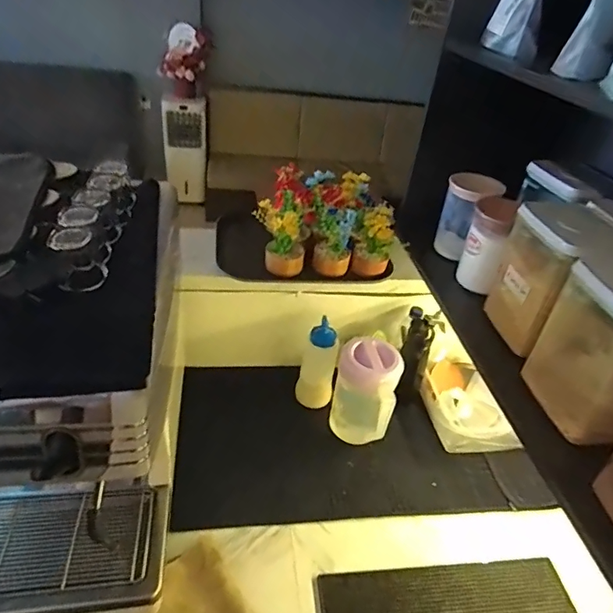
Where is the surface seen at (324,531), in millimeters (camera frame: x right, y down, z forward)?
(33, 428, 875)

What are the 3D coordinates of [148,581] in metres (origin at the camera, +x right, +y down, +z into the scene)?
(-0.212, 0.370, 0.618)

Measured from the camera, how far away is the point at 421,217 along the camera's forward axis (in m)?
0.966

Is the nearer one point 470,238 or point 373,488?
point 470,238

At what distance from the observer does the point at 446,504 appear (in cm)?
92.9

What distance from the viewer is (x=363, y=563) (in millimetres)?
825

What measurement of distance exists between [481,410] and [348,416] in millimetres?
379

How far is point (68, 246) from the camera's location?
1.668ft

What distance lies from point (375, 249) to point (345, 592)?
25.66 inches

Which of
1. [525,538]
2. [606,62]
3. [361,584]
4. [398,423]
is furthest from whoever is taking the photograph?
[398,423]

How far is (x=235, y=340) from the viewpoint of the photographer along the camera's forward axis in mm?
1072

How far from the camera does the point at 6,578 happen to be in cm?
60.1

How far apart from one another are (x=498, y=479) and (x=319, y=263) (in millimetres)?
605

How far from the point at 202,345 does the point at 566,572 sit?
2.761 feet

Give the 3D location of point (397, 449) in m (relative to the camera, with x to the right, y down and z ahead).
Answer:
(0.200, 0.316, 1.014)

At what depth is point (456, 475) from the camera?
98.3cm

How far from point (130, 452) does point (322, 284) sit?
0.603m

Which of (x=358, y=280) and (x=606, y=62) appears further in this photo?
(x=358, y=280)

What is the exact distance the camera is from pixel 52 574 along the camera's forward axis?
61.2 cm

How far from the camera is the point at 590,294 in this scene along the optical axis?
52.8 centimetres

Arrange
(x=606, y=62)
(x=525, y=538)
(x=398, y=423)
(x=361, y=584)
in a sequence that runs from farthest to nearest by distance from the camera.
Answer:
(x=398, y=423) → (x=525, y=538) → (x=361, y=584) → (x=606, y=62)

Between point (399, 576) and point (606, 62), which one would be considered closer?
point (606, 62)

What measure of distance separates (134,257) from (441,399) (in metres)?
0.785
